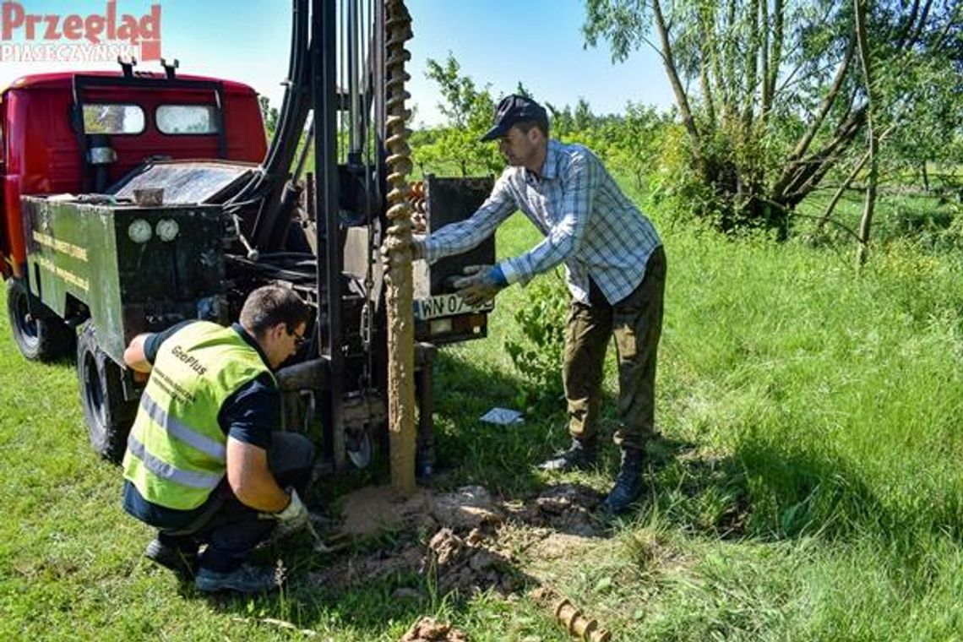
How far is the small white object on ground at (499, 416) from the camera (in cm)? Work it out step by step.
Opposite edges: (483, 414), (523, 421)
Physical size: about 24.4 cm
Size in pixels = sqrt((523 - 483)^2 + (421 - 414)^2) = 41 px
Focal length: about 790 px
Depth = focal length * physical size / size in pixels = 790 * 24.4 / 41 = 470.1 cm
